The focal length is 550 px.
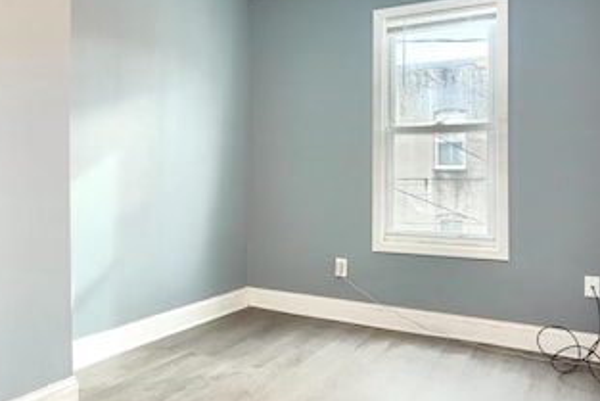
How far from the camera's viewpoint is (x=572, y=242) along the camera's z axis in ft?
12.4

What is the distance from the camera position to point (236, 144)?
4450 mm

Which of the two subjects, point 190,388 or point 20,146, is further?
point 190,388

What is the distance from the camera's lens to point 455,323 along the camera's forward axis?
401 cm

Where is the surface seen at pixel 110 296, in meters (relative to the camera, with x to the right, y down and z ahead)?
(-1.14, 0.57, 3.16)

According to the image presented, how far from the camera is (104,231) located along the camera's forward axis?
3.09 meters

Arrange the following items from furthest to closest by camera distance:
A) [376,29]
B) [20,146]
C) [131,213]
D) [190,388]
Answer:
[376,29]
[131,213]
[190,388]
[20,146]

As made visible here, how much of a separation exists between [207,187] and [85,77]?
1.40 m

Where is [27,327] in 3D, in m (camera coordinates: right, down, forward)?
(-1.15, 0.54, 2.17)

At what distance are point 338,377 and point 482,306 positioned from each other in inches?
51.2

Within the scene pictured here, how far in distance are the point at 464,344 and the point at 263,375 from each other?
4.83 feet

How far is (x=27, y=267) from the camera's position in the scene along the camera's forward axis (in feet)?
7.08

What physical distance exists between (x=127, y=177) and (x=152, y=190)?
0.26m

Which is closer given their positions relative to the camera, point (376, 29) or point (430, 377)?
point (430, 377)

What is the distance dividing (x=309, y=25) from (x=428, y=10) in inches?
34.1

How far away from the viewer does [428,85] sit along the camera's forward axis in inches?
162

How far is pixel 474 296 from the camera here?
157 inches

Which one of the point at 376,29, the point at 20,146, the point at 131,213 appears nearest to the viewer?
the point at 20,146

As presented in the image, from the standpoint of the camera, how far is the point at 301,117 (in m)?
4.40

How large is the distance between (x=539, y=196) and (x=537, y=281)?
526 millimetres

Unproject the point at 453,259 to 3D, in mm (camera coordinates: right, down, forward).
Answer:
(982, 388, 4025)

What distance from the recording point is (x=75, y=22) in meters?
2.85

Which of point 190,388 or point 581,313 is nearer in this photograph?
point 190,388
